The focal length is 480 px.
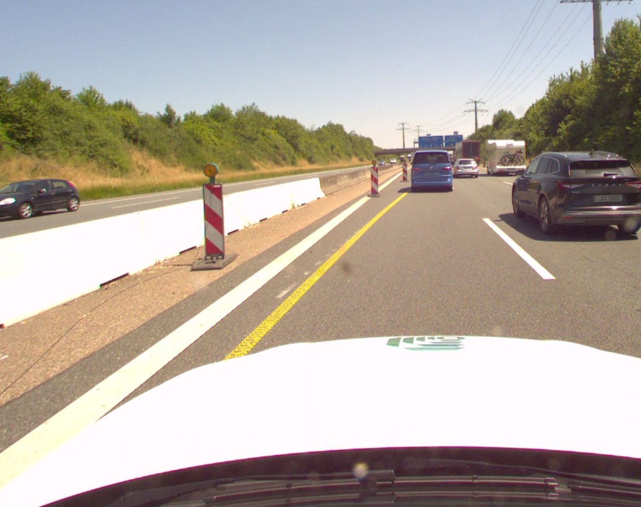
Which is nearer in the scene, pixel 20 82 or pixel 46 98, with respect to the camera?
pixel 46 98

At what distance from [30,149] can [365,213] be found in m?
34.1

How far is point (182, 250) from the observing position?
28.8 feet

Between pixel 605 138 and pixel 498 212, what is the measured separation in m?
35.4

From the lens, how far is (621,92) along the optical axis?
37.8m

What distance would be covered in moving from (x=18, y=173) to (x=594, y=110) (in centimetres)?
4913

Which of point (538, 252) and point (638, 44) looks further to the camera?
point (638, 44)

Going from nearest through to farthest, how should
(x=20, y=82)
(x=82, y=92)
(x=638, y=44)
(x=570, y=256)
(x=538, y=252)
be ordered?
(x=570, y=256) < (x=538, y=252) < (x=638, y=44) < (x=20, y=82) < (x=82, y=92)

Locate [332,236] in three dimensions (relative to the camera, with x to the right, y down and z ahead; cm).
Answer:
(30, -33, 963)

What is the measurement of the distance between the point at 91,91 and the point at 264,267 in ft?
195

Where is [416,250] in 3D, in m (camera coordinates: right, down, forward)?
(1.62, -0.04, 7.91)

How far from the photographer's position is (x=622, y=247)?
281 inches

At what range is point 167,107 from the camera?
199 ft

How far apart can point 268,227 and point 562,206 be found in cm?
650

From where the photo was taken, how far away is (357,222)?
11687mm

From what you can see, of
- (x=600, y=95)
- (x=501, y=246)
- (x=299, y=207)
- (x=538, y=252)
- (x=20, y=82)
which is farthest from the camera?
(x=20, y=82)

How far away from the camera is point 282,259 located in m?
7.69

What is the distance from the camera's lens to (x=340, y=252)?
8.13 meters

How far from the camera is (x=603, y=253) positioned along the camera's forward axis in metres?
6.82

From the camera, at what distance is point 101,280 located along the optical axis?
6.88 meters

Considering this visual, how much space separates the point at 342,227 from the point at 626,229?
5.83 meters

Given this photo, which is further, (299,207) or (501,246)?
(299,207)

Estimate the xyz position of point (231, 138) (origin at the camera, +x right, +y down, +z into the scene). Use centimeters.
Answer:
(-1312, -1761, 7673)
